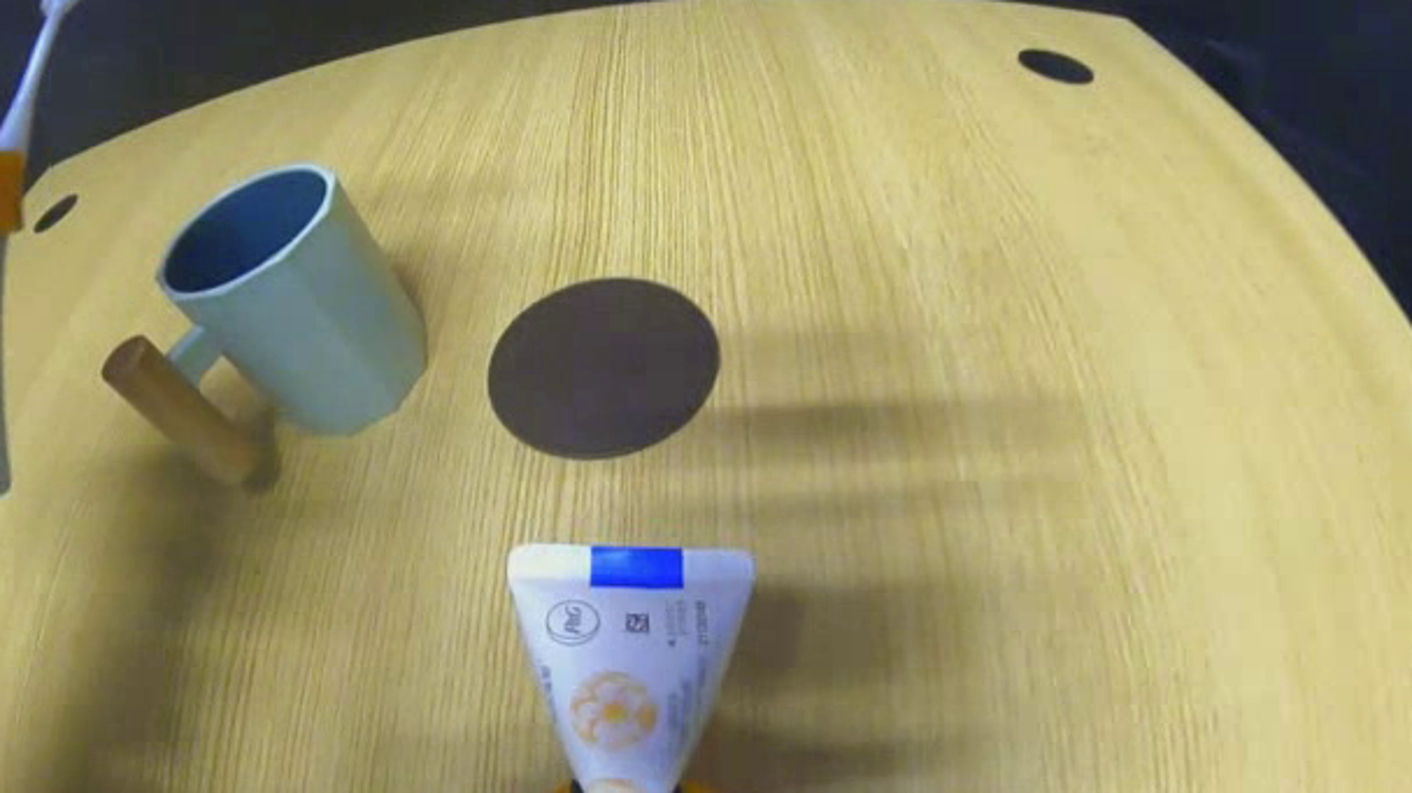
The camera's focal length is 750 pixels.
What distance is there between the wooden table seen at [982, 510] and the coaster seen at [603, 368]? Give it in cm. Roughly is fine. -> about 15 cm
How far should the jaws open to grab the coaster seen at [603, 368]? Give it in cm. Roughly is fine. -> about 9 cm
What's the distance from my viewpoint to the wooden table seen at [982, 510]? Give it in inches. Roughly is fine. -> about 9 in
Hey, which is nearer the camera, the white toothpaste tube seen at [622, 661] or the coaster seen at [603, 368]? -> the white toothpaste tube
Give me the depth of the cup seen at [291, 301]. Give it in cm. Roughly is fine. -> about 22 cm
